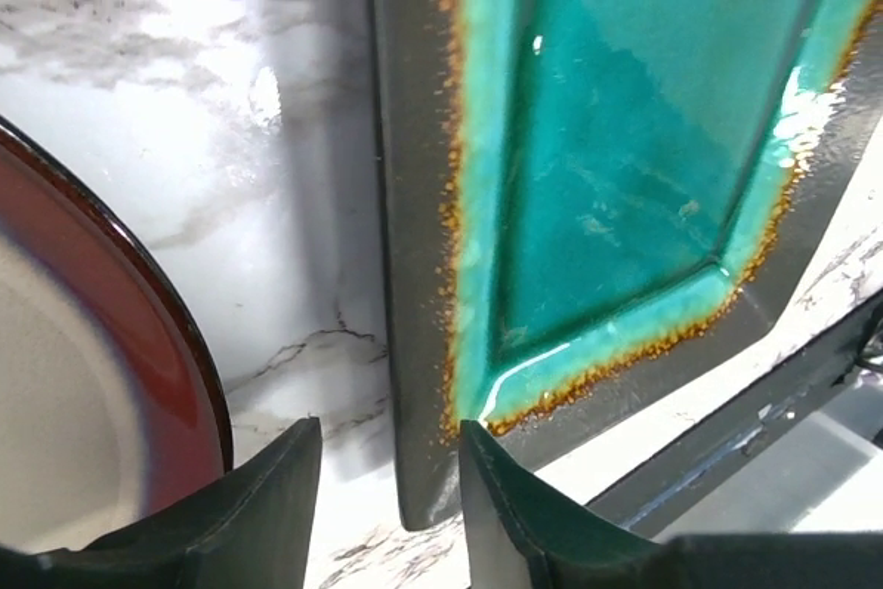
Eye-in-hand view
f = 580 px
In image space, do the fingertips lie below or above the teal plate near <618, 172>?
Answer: In the image, the fingertips are below the teal plate near <618, 172>.
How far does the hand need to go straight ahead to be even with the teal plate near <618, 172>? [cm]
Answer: The fingertips would come level with the teal plate near <618, 172> after a forward move of 7.2 cm.
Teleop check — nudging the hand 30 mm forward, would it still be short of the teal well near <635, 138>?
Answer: yes
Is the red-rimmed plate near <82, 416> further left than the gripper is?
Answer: yes
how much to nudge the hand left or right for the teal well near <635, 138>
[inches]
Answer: Measured sideways from the fingers, the position of the teal well near <635, 138> is 2.8 in right.
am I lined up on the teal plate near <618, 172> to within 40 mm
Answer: no
